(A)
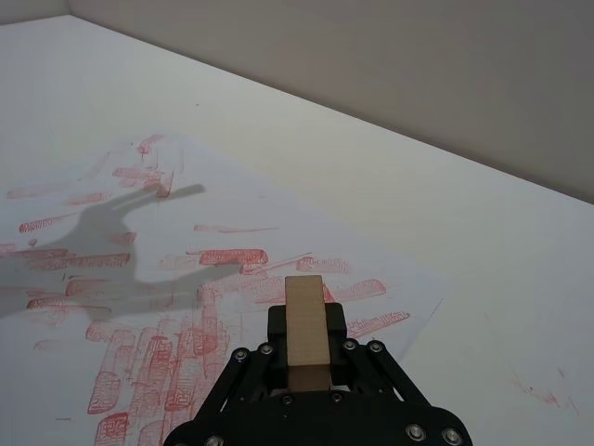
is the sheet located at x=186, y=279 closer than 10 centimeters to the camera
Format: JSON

{"result": false}

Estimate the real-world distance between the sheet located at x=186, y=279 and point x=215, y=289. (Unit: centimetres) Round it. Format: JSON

{"result_cm": 2}

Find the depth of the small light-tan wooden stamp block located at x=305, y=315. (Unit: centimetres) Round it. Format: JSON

{"result_cm": 15}

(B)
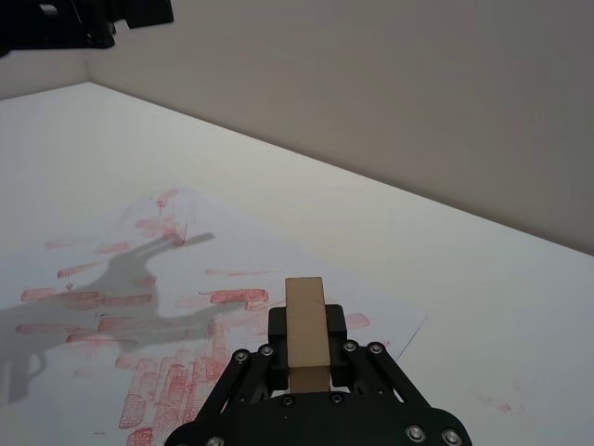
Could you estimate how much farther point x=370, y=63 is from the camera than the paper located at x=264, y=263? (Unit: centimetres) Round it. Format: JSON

{"result_cm": 7}

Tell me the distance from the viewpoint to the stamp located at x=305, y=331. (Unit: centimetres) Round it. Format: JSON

{"result_cm": 15}

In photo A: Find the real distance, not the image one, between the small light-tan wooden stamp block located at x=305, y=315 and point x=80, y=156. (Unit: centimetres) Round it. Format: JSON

{"result_cm": 27}

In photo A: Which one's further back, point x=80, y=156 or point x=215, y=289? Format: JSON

{"result": "point x=80, y=156"}

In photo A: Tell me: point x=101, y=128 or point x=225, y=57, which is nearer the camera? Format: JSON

{"result": "point x=101, y=128"}

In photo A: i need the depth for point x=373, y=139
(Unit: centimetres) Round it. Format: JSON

{"result_cm": 35}

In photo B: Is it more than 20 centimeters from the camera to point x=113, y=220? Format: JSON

{"result": true}

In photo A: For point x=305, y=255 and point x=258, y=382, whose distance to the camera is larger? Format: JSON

{"result": "point x=305, y=255"}

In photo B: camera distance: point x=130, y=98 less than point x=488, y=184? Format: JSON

{"result": false}

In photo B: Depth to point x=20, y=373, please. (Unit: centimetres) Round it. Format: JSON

{"result_cm": 22}

